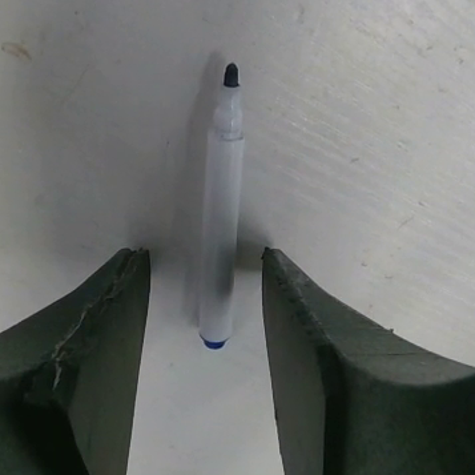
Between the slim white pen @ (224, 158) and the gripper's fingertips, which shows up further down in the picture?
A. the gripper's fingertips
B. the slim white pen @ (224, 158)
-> A
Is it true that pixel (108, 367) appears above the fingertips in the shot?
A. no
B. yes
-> A
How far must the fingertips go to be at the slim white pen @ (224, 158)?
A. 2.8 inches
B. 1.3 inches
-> B
